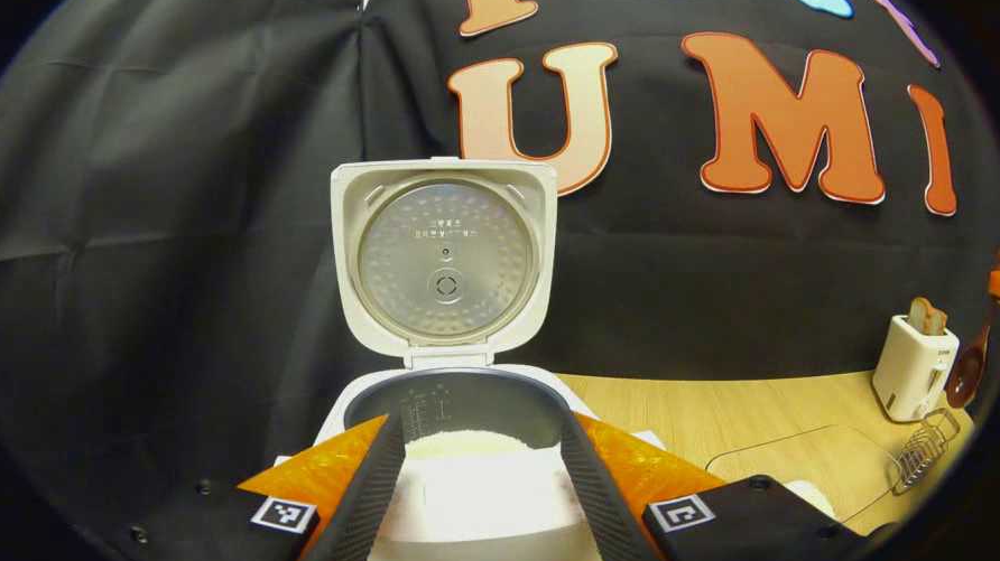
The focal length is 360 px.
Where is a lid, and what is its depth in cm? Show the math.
Location: (442, 222)
Endpoints: (336, 262), (552, 262)
Apparent span = 552 - 336 = 216 px
Real span: about 24.0 cm
Distance = focal length * real span / apparent span = 360 * 24.0 / 216 = 40.0 cm
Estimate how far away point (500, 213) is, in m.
0.375
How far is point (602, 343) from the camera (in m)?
0.631
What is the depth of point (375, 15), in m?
0.803
